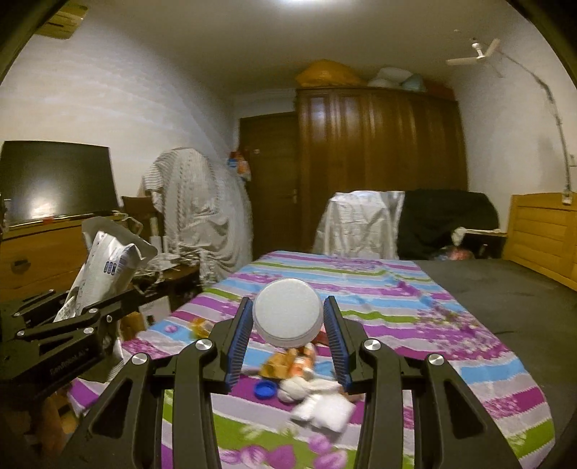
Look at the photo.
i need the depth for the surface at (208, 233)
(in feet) about 5.1 ft
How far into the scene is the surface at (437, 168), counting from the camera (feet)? about 6.1 ft
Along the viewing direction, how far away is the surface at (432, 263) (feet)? about 3.9 ft
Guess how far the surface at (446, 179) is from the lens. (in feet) about 6.1 ft
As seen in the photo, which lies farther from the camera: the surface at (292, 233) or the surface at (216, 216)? the surface at (292, 233)
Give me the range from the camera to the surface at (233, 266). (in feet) about 6.1 ft
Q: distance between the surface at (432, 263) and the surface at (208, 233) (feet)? about 5.0 ft
